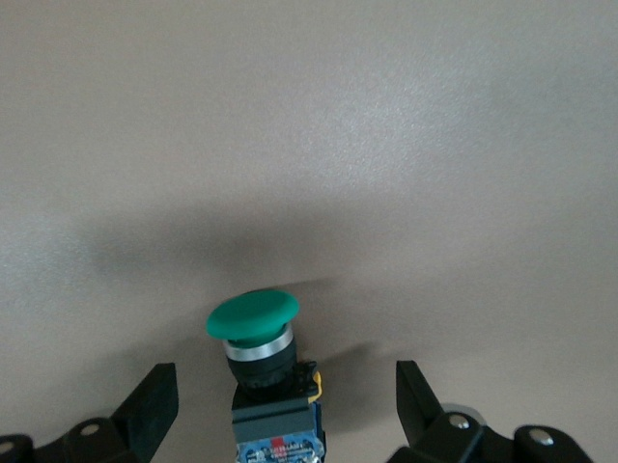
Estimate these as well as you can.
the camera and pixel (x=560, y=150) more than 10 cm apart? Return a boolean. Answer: True
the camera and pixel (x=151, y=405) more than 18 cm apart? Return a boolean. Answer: False
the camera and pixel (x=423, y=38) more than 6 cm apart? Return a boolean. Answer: True
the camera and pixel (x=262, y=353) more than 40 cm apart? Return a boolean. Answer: False
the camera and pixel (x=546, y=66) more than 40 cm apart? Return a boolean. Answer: False
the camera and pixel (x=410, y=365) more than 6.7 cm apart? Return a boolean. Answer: True
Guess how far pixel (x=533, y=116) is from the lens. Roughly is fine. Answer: The camera is 16 cm from pixel (x=533, y=116).
